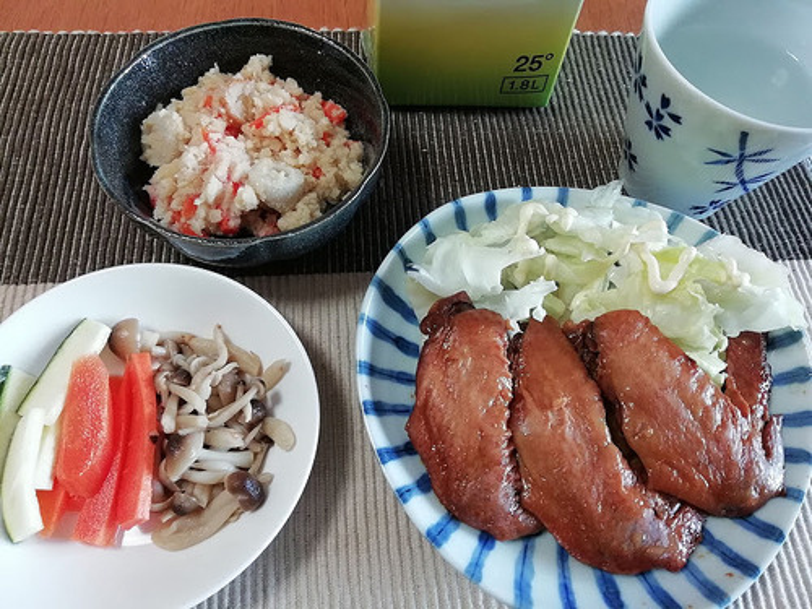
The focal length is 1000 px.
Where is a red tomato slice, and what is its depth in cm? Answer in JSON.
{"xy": [138, 442], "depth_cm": 42.8}
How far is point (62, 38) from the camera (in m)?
0.587
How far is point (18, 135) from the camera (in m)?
0.544
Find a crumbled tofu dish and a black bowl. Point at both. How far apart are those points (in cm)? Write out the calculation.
Crumbled tofu dish: pixel (247, 155), depth ~ 48.5 cm
Black bowl: pixel (231, 56), depth ~ 51.2 cm
Gap across the image ~ 5.6 cm
Depth gap = 51.2 - 48.5 = 2.7 cm
Straight-line distance = sqrt(gap across the image**2 + depth gap**2) = sqrt(5.6**2 + 2.7**2) = 6.2 cm
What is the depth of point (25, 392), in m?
0.435
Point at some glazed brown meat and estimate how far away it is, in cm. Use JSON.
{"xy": [585, 466], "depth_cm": 39.5}
